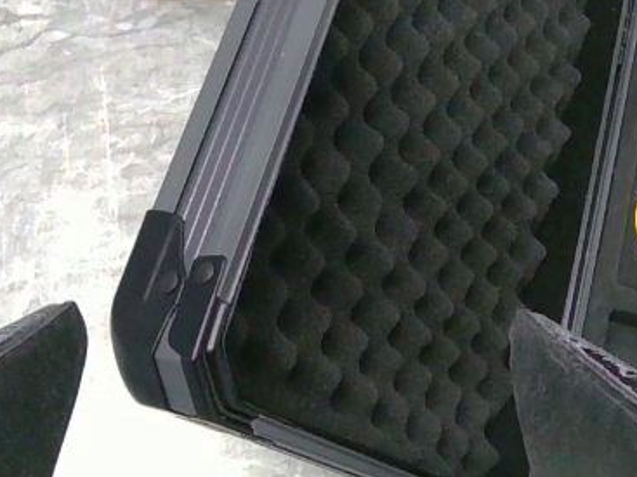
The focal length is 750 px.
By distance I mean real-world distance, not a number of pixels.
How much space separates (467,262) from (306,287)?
104 mm

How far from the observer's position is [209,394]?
0.178 m

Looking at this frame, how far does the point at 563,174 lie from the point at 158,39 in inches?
9.45

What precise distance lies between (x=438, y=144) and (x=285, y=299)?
102 mm

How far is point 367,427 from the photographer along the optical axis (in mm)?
262

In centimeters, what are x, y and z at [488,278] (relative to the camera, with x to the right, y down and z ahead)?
(7.5, 1.8, 33.1)

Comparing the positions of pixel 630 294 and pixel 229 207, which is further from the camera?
pixel 630 294

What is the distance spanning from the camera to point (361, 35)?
0.250 meters

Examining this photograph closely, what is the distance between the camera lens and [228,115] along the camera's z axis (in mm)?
203

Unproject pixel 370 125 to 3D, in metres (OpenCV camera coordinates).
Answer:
(0.018, -0.039, 0.260)

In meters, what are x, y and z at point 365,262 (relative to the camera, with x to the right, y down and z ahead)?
(0.016, 0.008, 0.260)

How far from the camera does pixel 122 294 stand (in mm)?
194

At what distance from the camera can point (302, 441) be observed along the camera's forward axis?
20.2 centimetres

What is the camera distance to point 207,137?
20.4 cm

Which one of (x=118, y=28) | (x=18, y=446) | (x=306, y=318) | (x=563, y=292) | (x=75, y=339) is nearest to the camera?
(x=18, y=446)

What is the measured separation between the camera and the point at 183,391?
0.180 m

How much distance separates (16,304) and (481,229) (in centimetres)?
23.8

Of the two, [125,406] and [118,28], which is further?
[118,28]

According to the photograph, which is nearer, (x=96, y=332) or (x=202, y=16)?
(x=96, y=332)

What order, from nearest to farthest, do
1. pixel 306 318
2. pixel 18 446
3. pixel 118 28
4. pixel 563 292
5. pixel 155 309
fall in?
pixel 18 446 → pixel 155 309 → pixel 306 318 → pixel 563 292 → pixel 118 28

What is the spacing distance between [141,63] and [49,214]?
0.102 metres

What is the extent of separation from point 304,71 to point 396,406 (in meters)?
0.136

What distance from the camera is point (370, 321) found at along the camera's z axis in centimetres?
26.6
